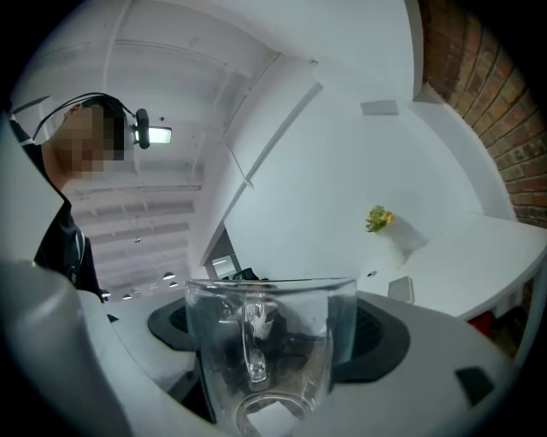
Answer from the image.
[request] Tell me how far into the scene the surface at (284, 138) sits, measured from the camera. A rough figure will do.
[reply] 43 inches
[request] From where this photo was taken, how far away is the surface at (249, 109)? A rough figure will do.
[reply] 51 inches
[request] Between the surface at (284, 138) and the surface at (384, 161), how far is it? A rough figure will do.
[reply] 34 inches
[request] Work out how far the surface at (223, 210) is from the camera's viewpoint. A rough figure will do.
[reply] 77 inches
